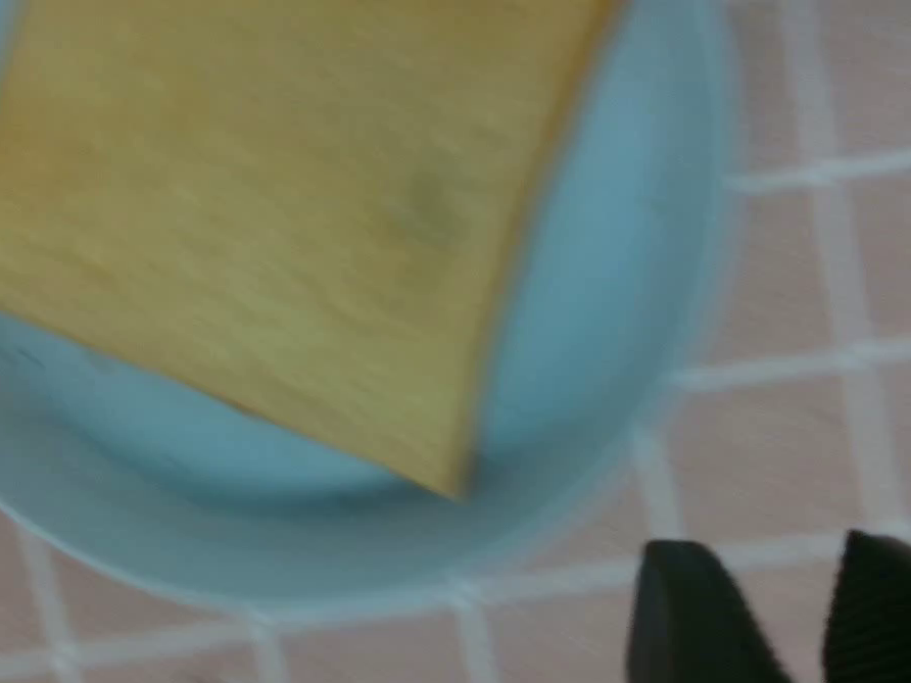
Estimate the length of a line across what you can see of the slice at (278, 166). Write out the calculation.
Real span ≈ 11.5 cm
Edge pixels: (3, 78), (518, 243)
Span in pixels = √((518 - 3)² + (243 - 78)²) = 541 px
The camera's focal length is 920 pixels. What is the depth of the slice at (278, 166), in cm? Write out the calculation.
Distance from the camera = focal length · real span / span in pixels = 920 · 11.5 / 541 = 19.6 cm
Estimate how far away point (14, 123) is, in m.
0.197
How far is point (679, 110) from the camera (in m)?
0.197
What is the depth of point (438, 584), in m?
0.195
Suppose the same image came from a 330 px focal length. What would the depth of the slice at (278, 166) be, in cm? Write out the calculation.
Distance from the camera = focal length · real span / span in pixels = 330 · 11.5 / 541 = 7.0 cm
